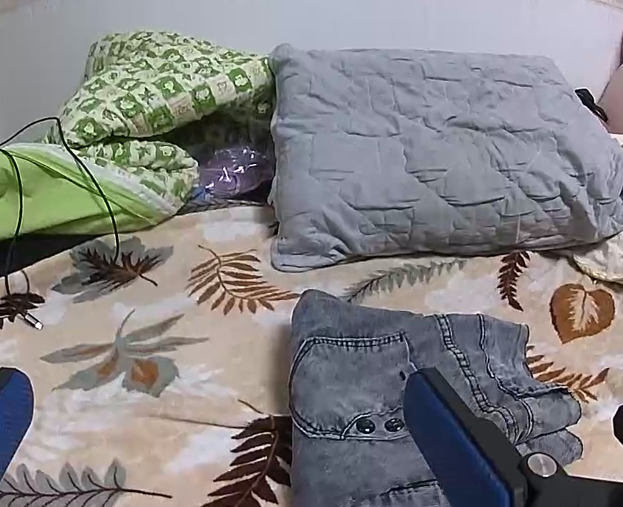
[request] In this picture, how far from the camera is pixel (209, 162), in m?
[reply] 0.771
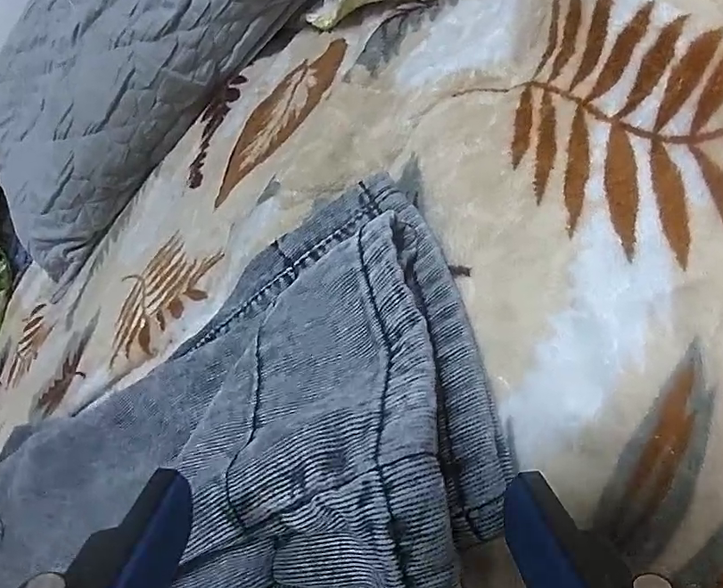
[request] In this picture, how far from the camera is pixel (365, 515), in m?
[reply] 0.125
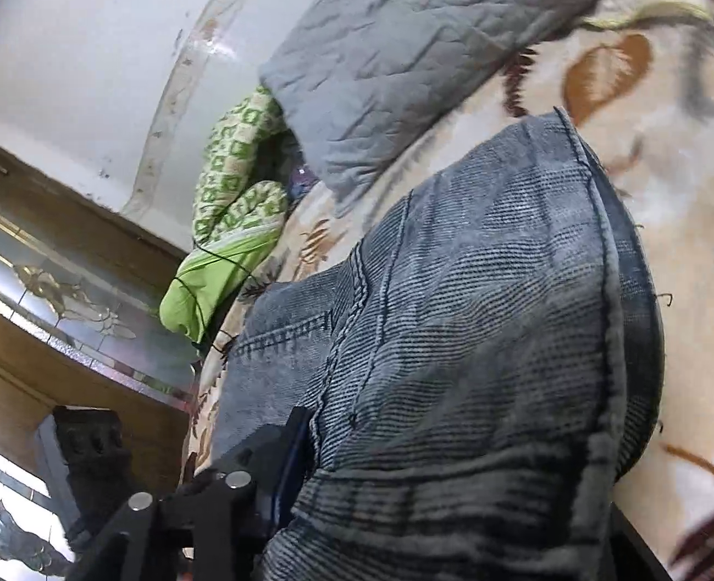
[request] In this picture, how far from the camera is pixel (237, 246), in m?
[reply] 0.658
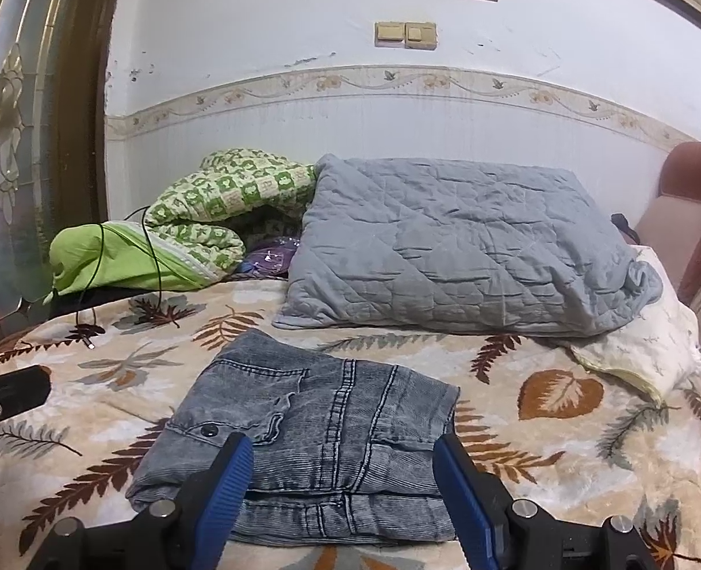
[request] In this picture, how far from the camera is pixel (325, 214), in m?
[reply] 0.641
